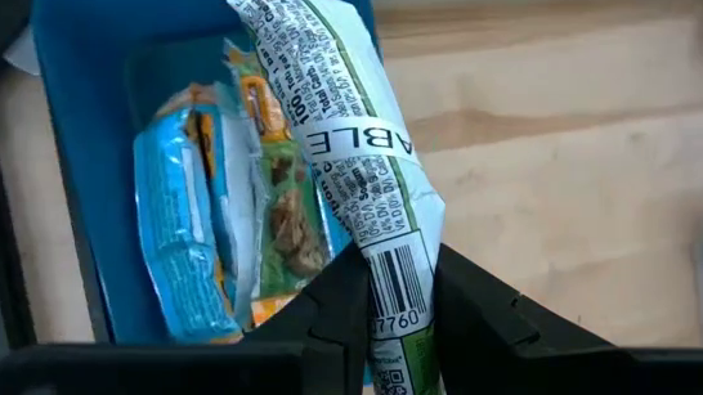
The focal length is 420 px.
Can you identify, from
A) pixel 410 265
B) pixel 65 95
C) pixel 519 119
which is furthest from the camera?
pixel 519 119

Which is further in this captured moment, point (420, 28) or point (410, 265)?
point (420, 28)

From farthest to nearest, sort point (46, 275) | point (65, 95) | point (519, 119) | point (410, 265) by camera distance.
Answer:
point (519, 119) → point (46, 275) → point (65, 95) → point (410, 265)

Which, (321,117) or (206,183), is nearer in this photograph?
(321,117)

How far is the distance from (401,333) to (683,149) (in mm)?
298

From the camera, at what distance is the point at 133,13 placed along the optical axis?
169mm

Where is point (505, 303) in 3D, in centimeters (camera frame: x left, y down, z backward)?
(-2.6, 1.8, -7.0)

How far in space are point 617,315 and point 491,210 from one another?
0.117 meters

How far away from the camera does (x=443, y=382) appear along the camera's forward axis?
86mm

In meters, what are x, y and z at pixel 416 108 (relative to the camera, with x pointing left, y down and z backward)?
(-0.039, -0.053, -0.247)

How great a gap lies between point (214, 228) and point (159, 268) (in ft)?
0.093

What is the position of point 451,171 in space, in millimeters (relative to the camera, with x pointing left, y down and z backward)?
(-61, -16, -252)

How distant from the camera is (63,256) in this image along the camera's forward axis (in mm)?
220

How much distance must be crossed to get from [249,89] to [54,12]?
7.4 cm

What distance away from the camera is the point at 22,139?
0.705ft

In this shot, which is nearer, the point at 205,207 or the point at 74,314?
the point at 205,207

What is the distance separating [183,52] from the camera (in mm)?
215

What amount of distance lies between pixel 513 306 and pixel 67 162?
172mm

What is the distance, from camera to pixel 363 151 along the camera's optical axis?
8.7cm

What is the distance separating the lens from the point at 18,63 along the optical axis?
198 mm

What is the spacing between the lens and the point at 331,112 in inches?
3.51

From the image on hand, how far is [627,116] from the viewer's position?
26.9cm

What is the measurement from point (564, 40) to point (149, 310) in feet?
0.919
